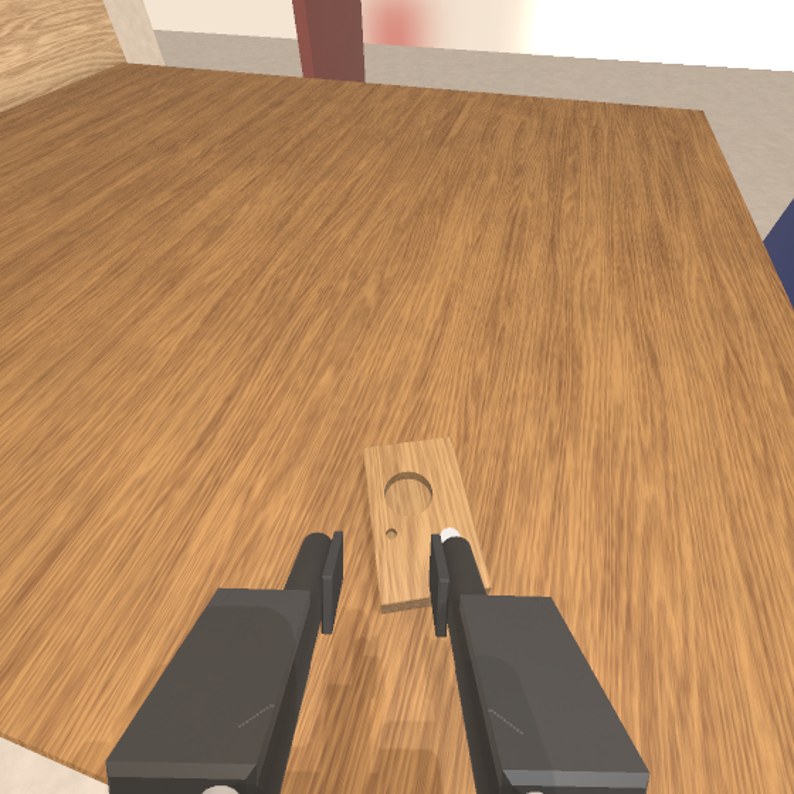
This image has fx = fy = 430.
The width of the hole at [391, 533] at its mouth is 7 mm.
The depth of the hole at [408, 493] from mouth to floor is 10 mm.
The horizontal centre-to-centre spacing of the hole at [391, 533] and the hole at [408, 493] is 28 mm.
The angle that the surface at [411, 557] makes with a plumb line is 90°.
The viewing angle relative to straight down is 39°.
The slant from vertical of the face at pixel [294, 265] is 90°.
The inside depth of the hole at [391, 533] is 5 mm.
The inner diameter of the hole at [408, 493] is 30 mm.
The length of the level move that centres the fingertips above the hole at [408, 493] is 84 mm.
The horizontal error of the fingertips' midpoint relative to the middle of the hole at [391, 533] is 57 mm.
